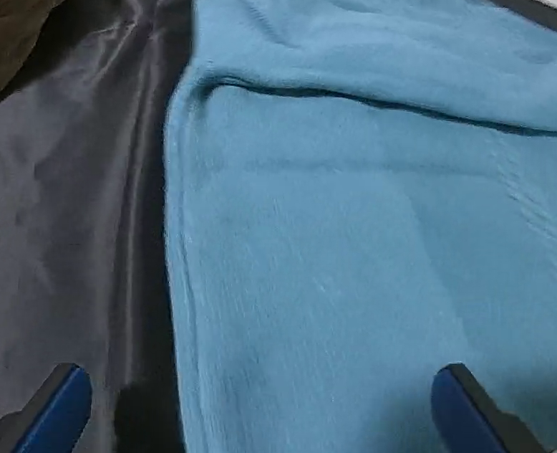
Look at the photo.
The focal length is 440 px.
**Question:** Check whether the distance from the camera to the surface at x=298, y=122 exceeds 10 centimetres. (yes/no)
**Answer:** Yes.

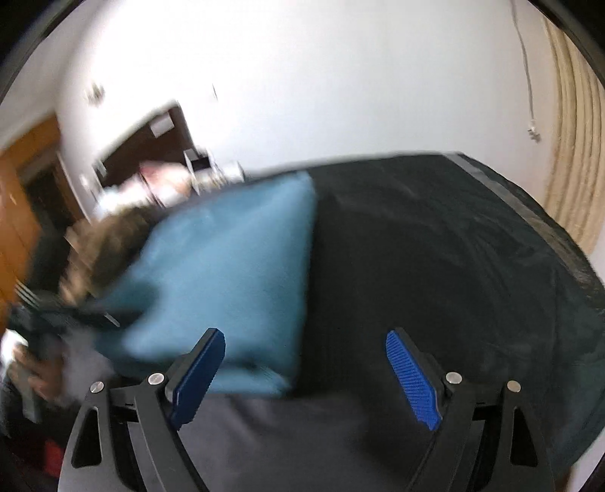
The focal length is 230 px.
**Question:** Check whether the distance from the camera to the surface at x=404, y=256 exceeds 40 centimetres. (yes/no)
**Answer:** No.

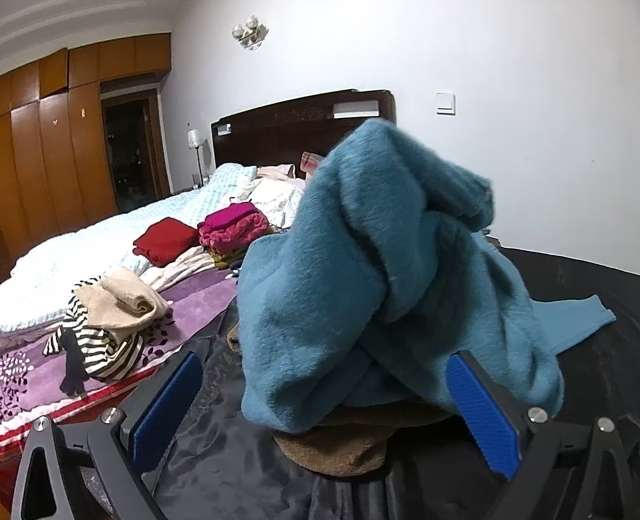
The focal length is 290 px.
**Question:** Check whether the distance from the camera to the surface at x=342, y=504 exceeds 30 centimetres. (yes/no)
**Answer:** No.

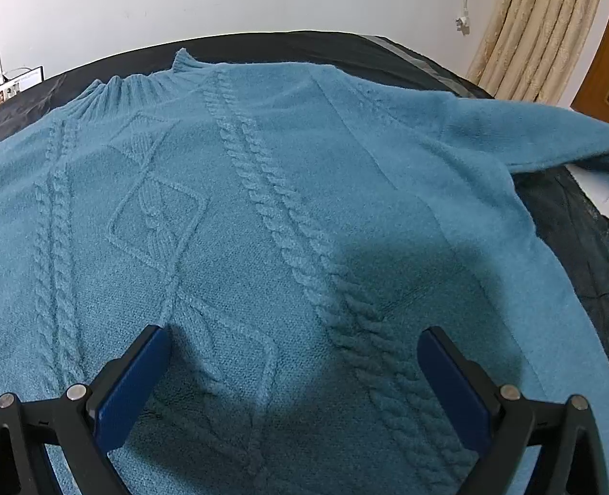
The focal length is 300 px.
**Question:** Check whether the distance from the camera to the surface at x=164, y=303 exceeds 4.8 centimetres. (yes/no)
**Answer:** Yes.

